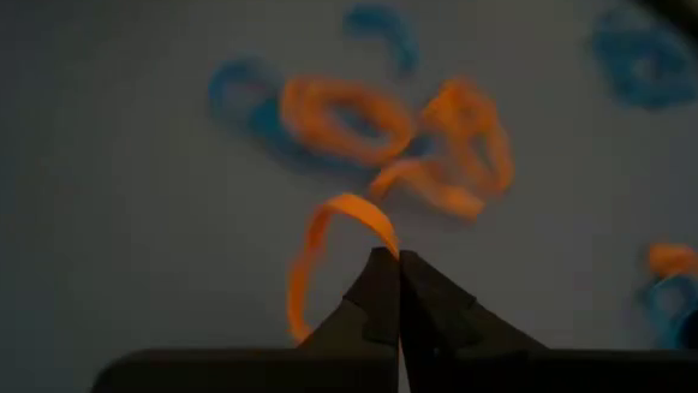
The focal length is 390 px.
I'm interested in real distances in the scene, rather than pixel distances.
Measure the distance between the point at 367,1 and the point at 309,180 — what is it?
0.16 m

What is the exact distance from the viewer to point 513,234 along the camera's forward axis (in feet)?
0.77

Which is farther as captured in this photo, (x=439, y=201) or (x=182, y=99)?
(x=439, y=201)

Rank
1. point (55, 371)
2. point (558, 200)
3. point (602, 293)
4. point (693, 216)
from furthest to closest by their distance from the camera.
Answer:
point (693, 216)
point (558, 200)
point (602, 293)
point (55, 371)

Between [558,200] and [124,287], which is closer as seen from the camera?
[124,287]

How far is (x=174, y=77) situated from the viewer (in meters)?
0.20

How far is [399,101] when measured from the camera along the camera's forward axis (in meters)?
0.25

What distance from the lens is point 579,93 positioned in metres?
0.34

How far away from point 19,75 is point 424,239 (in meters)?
0.20

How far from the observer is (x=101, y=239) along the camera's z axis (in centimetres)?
15.4

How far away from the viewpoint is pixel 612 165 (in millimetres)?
309

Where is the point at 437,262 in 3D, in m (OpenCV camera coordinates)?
(0.048, 0.035, 0.205)

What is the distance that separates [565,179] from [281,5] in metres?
0.23

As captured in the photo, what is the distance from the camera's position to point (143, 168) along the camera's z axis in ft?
0.56

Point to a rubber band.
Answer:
[334,250]

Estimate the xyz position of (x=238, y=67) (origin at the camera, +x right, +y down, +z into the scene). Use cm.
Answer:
(-6.0, -7.0, 21.6)

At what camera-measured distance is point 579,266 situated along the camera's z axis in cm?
24.3

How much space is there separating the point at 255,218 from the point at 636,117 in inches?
14.85
